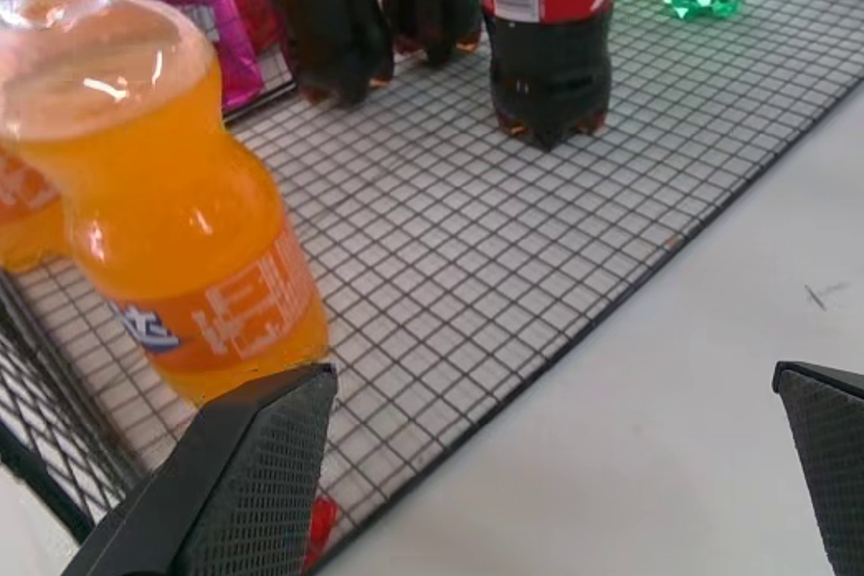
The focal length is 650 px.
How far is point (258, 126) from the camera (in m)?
0.367
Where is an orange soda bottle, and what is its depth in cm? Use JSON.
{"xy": [157, 203], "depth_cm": 17.0}
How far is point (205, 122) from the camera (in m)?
0.170
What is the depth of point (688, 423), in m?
0.209
